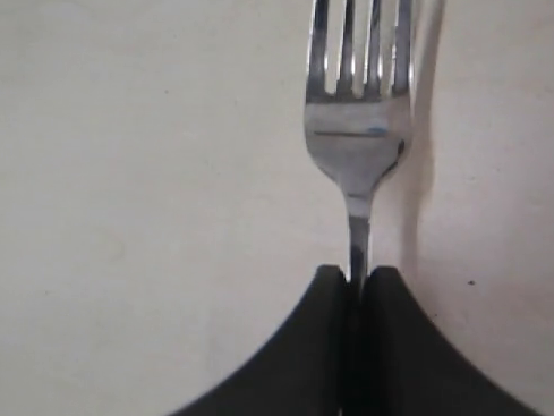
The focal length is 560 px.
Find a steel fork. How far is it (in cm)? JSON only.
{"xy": [357, 132], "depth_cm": 13.2}
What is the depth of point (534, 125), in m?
0.149
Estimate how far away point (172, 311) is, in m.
0.171
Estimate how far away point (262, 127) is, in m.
0.174
